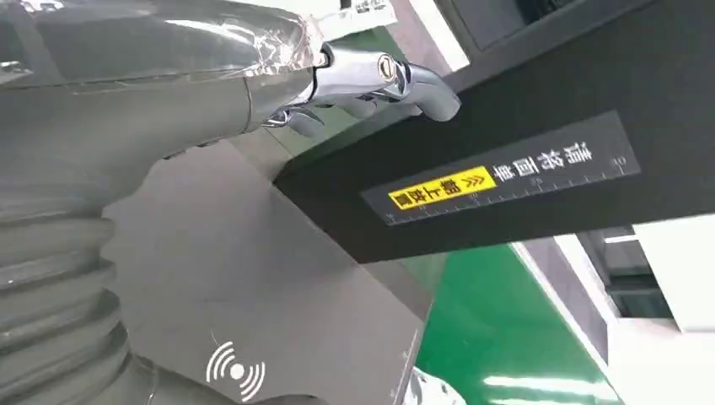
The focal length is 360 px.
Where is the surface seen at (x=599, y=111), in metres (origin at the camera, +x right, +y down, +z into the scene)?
(0.135, -0.053, 0.204)

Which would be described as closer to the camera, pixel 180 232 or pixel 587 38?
pixel 587 38

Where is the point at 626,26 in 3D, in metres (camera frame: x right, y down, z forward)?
(0.126, -0.085, 0.170)

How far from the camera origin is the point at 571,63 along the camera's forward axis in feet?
0.629

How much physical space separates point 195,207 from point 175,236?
3.1 cm

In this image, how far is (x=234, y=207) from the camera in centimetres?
35.6

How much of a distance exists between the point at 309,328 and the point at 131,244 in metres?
0.191

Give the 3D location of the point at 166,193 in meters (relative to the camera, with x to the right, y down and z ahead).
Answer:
(-0.172, -0.009, 0.314)

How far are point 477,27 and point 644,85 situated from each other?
2.599 meters

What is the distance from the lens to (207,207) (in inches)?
13.27

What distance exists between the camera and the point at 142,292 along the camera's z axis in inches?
11.23

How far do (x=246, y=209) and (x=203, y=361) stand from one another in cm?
14.3

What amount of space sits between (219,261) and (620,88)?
1.074 ft

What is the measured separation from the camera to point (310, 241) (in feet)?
1.351

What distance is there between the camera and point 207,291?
32.1 centimetres

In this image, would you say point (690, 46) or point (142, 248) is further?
point (142, 248)

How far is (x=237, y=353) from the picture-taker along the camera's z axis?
32.7 centimetres

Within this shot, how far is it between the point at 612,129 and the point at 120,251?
352 millimetres

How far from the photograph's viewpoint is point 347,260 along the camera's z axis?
0.444 m

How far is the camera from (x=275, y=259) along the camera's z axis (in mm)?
376

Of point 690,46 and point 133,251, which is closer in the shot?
point 690,46
